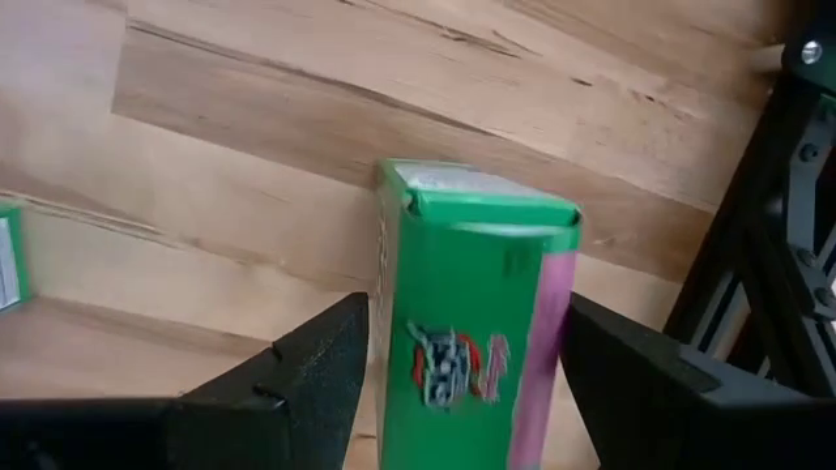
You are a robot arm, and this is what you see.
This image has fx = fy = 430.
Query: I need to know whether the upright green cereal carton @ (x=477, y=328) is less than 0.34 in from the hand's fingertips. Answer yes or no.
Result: No.
